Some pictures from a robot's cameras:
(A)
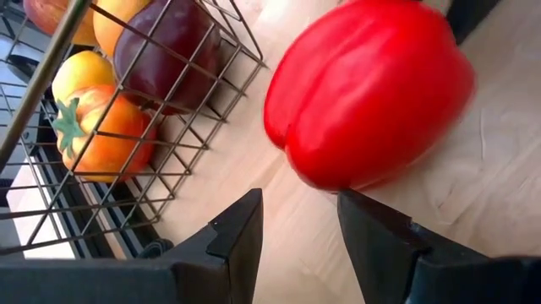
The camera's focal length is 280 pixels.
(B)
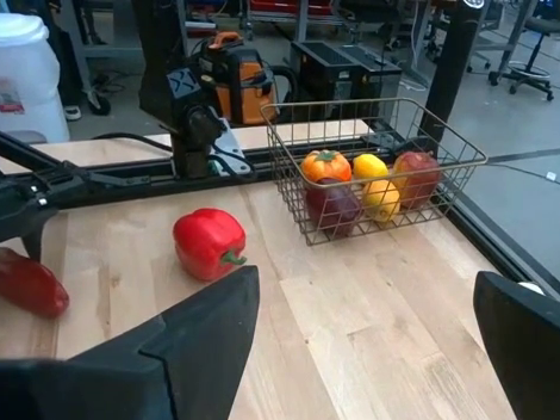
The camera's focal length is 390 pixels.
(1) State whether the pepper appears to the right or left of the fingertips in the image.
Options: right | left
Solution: left
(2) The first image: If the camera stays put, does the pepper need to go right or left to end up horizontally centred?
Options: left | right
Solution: left
